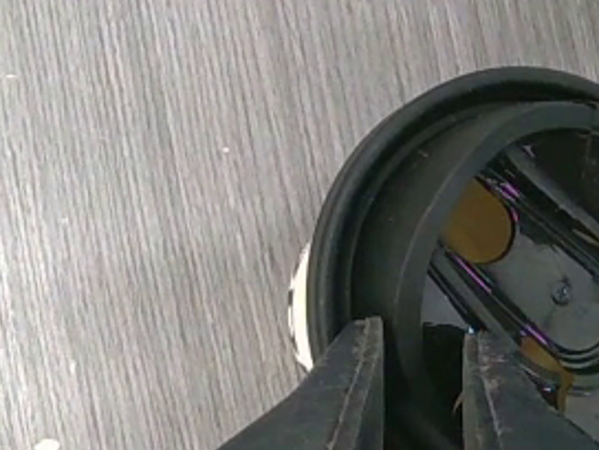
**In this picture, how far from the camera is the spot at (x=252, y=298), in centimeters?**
25.9 cm

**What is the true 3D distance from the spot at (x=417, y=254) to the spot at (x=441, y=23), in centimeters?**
15.8 cm

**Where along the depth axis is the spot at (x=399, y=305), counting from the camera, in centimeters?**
14.3 cm

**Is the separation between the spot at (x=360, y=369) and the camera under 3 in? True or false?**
false

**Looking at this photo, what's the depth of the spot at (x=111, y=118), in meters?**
0.258 m

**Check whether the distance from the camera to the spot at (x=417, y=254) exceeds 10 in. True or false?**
false

